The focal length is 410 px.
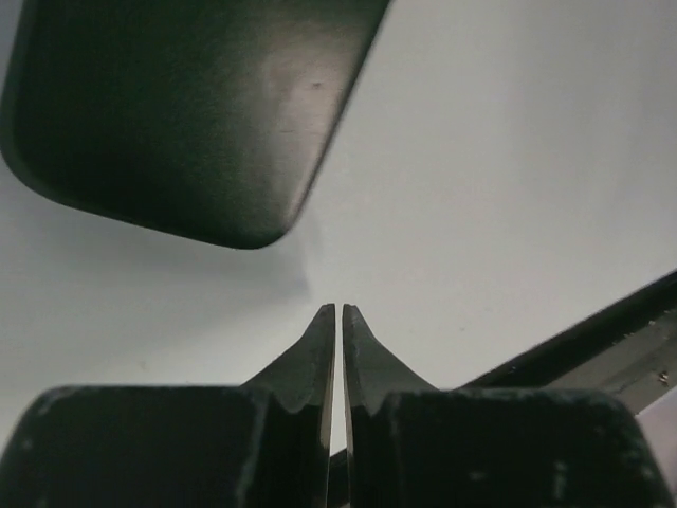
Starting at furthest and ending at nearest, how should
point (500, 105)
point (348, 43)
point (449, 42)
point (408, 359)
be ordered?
1. point (408, 359)
2. point (500, 105)
3. point (449, 42)
4. point (348, 43)

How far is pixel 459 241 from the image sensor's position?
0.195 m

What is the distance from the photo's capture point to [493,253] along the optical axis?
0.687 ft

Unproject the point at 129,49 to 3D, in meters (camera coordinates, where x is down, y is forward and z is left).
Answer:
(-0.052, 0.102, 0.053)

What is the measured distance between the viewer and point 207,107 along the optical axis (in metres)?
0.116

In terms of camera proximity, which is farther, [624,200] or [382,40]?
[624,200]

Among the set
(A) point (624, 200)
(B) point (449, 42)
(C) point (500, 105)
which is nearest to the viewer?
(B) point (449, 42)

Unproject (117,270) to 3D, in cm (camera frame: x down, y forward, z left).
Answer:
(0.4, 12.8, 7.0)

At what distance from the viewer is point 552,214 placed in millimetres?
220

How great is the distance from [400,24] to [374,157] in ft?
0.147

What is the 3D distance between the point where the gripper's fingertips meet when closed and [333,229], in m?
0.030

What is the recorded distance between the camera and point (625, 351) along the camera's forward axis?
1.079 ft

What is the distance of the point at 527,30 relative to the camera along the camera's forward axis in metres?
0.165

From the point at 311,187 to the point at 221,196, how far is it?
0.108 ft

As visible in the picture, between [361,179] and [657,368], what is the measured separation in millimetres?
379

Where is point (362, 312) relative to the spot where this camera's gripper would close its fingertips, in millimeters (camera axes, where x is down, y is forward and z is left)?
(7, 34, -11)

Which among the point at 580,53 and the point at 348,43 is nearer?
the point at 348,43

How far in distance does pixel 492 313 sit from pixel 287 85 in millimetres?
168

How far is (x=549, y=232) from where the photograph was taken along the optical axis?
225mm

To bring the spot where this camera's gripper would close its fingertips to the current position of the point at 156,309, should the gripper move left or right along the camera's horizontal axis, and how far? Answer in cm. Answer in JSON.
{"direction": "left", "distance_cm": 6.1}

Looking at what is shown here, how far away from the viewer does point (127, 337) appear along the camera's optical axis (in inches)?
5.41

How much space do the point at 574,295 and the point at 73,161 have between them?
0.905 ft

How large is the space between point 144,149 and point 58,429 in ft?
0.314

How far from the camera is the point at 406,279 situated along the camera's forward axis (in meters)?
0.188

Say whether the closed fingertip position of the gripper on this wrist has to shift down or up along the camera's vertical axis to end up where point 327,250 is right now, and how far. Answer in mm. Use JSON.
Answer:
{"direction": "up", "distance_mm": 20}

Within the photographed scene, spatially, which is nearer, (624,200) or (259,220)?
(259,220)

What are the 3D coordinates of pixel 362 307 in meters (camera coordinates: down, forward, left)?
(0.022, 0.182, -0.009)
